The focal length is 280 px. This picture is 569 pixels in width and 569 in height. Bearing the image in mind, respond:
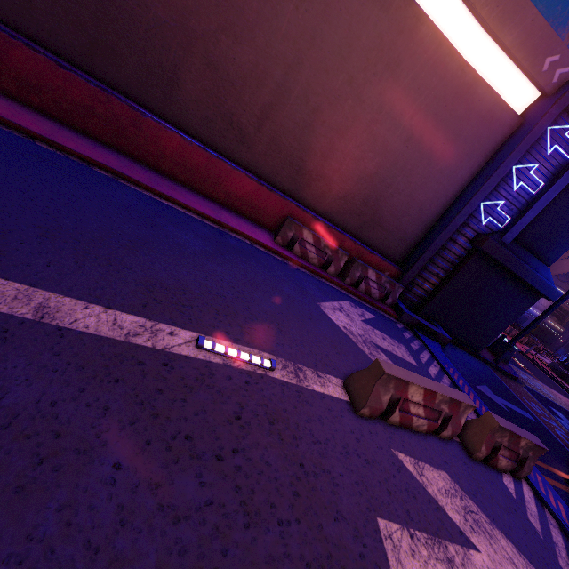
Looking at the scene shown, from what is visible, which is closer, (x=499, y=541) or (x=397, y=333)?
(x=499, y=541)

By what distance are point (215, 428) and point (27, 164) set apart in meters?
5.61

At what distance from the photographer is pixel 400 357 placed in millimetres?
7535

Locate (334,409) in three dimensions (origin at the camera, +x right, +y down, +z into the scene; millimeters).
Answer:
(749, 1863, 4242)

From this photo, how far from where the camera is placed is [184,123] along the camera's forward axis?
8344mm

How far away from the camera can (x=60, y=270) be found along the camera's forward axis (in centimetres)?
346

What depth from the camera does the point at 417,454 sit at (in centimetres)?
448

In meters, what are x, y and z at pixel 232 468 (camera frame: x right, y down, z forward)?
(-0.49, 1.74, 2.68)

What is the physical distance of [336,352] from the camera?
18.9ft

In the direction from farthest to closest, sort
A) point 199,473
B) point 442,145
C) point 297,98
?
point 442,145 > point 297,98 > point 199,473

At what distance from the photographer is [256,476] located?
108 inches

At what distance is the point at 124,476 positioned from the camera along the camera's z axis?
85.3 inches

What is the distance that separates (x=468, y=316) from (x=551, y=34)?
937 centimetres

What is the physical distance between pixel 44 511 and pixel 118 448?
0.54 metres

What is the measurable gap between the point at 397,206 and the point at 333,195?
2.58 meters

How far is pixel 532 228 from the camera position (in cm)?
1091

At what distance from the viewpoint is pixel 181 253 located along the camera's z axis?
18.0 ft

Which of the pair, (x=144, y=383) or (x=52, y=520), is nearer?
(x=52, y=520)

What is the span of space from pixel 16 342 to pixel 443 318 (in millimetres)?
13239

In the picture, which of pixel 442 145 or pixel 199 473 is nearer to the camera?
pixel 199 473

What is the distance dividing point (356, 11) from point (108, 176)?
8.01 meters

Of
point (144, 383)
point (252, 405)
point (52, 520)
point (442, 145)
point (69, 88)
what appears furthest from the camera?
point (442, 145)

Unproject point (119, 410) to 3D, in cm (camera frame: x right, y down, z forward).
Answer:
(-147, 112, 254)
